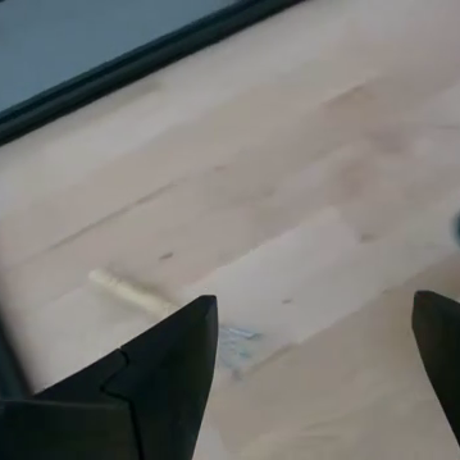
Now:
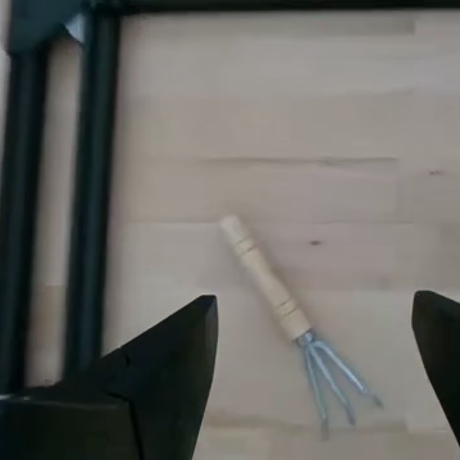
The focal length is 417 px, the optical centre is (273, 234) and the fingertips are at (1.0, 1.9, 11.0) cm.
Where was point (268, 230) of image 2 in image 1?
[127, 267]
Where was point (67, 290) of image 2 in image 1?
out of view
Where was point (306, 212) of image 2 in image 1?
[148, 238]
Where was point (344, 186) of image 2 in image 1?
[165, 208]
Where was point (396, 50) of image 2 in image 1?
[156, 104]
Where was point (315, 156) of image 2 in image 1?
[133, 201]
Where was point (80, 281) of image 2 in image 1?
[0, 375]
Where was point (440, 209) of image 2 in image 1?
[235, 189]
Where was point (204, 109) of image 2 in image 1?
[40, 210]
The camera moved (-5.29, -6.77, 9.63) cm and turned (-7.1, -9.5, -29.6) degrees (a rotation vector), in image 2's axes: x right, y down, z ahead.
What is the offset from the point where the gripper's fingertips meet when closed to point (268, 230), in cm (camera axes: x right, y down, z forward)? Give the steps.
Same point in image 1: (127, 267)
Lens distortion: small
Corrected for the turn = (127, 267) rotated by (7.1, 9.5, 29.6) degrees = (213, 160)
Disparity in y = 160 - 230 = -70 px
Pixels from centre = 160 - 234 = -74 px
Depth = (focal length · move down - pixels from centre · move ahead) / disparity = (417 · (-6.77) - (-74) · 9.63) / (-70) = (-2823.09 - (-712.62)) / (-70) = -2110.47 / (-70) = 30.1 cm
Right of the camera = (x - centre x) · depth / focal length = (268 - 273) · 30.1 / 417 = -0.4 cm
Down from the camera = (y - centre y) · depth / focal length = (230 - 234) · 30.1 / 417 = -0.3 cm
From the fingertips = (right, down, depth) - fingertips = (-0.4, -0.3, 30.1) - (1.0, 1.9, 11.0) = (-1.4, -2.2, 19.1) cm
Between the fingers? no
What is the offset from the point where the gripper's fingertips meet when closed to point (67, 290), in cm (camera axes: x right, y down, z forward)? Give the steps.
Same point in image 1: out of view, so can't triangulate
Depth by eye ≈ 29.0 cm
Right of the camera ≈ -14.5 cm
Down from the camera ≈ 3.9 cm
From the fingertips = (right, down, depth) - fingertips = (-14.5, 3.9, 29.0) - (1.0, 1.9, 11.0) = (-15.5, 2.0, 18.0) cm
Between the fingers? no
